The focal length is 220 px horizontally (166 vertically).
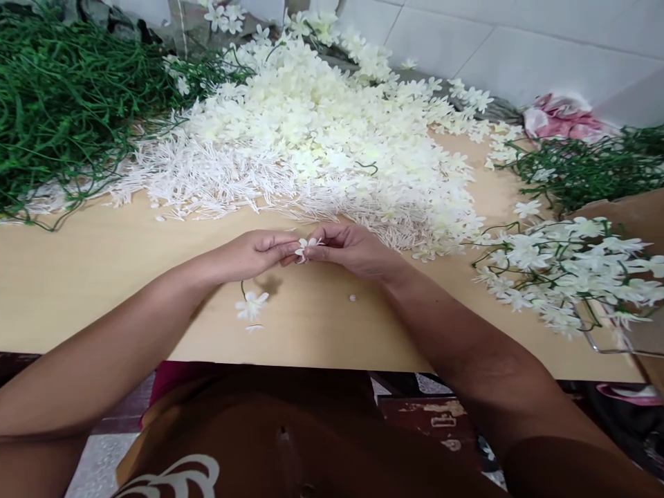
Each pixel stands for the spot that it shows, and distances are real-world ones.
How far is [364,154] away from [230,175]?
0.197m

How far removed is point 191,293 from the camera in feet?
0.563

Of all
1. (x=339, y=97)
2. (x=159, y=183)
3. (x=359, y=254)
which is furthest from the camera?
(x=339, y=97)

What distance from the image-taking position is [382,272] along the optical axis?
228mm

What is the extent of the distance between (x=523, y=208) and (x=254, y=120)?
17.25 inches

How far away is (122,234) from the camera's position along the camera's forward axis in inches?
8.38

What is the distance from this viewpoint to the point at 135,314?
0.144 metres

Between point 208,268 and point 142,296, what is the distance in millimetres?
61

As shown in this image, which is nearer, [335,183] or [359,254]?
[359,254]

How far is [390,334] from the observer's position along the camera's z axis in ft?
0.854

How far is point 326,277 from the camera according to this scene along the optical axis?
0.264 metres

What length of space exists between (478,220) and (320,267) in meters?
0.259

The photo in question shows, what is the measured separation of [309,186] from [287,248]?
5.39 inches

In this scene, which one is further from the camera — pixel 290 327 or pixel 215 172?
pixel 215 172

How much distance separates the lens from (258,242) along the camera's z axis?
19.2 centimetres

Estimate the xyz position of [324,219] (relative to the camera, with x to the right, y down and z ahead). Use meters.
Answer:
(-0.011, -0.051, 0.293)

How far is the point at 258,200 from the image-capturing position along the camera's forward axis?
0.282 meters

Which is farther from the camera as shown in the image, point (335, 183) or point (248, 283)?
point (335, 183)

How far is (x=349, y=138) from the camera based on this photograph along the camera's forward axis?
32.6 centimetres

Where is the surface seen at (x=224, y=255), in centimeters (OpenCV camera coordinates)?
(-9.5, 0.7, 17.9)

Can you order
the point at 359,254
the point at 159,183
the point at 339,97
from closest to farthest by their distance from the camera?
the point at 359,254
the point at 159,183
the point at 339,97

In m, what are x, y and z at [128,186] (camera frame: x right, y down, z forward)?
(-0.252, -0.103, 0.232)

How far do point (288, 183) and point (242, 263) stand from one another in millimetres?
179
